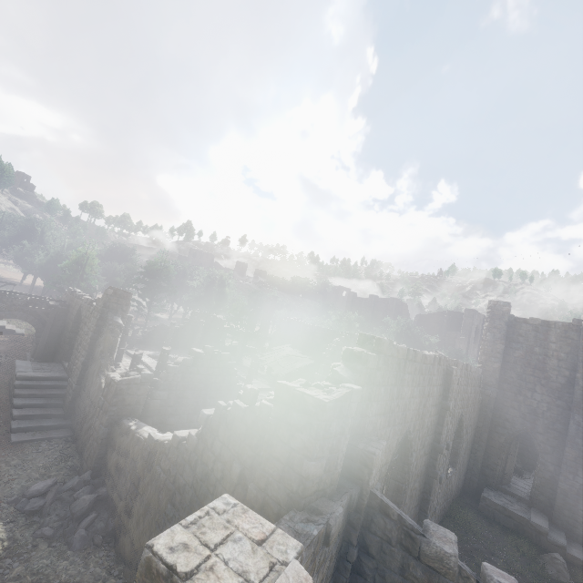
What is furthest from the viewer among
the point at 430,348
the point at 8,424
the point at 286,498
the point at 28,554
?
the point at 430,348

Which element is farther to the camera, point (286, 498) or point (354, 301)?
point (354, 301)

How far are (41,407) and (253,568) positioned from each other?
1813 centimetres

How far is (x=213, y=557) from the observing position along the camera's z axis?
3.07m

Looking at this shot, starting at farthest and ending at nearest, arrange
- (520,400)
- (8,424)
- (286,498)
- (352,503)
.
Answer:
(520,400)
(8,424)
(352,503)
(286,498)

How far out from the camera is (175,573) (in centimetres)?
283

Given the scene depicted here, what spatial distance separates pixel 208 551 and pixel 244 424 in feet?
13.6

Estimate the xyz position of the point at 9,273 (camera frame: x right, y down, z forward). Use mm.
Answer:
(-59694, -3761, 61719)

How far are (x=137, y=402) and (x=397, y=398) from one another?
34.8 ft

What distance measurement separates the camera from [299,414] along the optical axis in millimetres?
5820

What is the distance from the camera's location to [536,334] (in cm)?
1931

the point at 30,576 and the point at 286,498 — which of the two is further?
the point at 30,576

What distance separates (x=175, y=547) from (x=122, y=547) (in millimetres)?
9214

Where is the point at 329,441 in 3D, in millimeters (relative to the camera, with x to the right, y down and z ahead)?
(746, 2956, 5750)

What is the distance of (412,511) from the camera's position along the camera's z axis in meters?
11.7

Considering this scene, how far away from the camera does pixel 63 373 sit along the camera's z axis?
728 inches

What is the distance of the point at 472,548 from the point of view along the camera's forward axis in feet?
45.8

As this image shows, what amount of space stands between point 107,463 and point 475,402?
19893 mm

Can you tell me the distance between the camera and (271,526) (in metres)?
3.72

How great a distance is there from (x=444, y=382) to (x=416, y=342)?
25887 mm

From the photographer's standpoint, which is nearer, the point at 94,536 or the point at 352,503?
the point at 352,503

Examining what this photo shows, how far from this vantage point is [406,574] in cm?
616

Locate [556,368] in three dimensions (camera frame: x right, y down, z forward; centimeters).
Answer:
(1662, 484, 1831)
